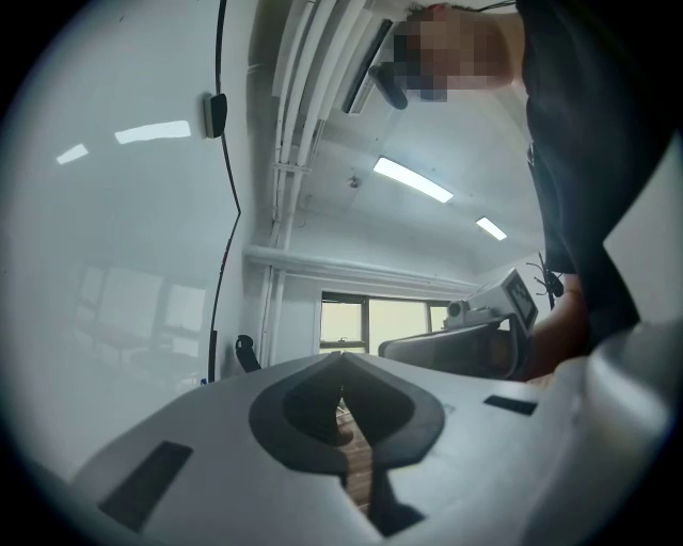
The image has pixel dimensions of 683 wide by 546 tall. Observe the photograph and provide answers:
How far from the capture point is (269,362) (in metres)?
1.886

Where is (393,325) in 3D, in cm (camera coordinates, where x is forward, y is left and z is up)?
(325.1, -108.9, -112.0)

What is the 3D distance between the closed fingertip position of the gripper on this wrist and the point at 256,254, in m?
2.107

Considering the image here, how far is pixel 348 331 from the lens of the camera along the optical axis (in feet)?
9.423

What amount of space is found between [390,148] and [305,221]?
5.665ft

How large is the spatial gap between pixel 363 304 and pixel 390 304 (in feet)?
2.209

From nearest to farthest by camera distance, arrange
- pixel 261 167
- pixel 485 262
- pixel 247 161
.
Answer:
pixel 247 161 → pixel 261 167 → pixel 485 262

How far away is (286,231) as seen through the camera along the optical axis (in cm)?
212.4

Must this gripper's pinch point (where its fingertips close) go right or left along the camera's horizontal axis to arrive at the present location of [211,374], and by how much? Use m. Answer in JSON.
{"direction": "left", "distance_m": 0.546}

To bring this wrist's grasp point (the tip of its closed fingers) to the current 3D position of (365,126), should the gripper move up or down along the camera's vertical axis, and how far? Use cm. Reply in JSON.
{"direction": "up", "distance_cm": 186.0}

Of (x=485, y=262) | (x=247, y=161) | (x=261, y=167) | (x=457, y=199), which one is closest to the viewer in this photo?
(x=247, y=161)

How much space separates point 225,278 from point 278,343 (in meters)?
1.214

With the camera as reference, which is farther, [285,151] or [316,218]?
[316,218]

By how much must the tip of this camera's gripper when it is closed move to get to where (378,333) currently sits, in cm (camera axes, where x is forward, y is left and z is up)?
(294.9, -71.4, -114.5)

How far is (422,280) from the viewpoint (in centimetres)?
288.1

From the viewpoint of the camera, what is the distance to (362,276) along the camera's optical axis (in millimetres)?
2590

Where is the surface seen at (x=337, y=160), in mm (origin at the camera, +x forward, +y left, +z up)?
(2037, 63, 1630)

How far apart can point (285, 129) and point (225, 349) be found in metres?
2.324

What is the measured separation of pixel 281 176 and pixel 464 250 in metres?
5.108

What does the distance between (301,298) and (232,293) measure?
3.443 feet

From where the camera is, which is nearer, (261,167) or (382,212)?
(261,167)

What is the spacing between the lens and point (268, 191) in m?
2.273

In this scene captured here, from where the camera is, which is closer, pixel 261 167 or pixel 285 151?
pixel 285 151

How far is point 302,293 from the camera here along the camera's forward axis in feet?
8.177

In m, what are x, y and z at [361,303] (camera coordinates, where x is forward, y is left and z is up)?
(3.112, -0.375, -0.591)

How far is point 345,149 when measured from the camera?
1878 millimetres

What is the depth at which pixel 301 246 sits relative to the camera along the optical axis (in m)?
2.488
